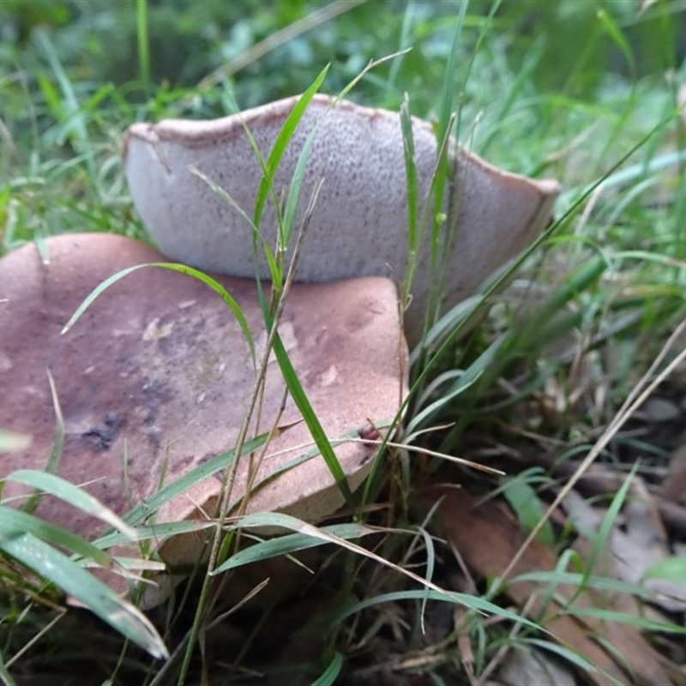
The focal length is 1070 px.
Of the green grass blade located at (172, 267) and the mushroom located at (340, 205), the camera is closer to the green grass blade.
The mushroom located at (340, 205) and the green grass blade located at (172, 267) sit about 7 centimeters from each other.
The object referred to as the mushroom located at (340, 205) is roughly 12 centimeters long.
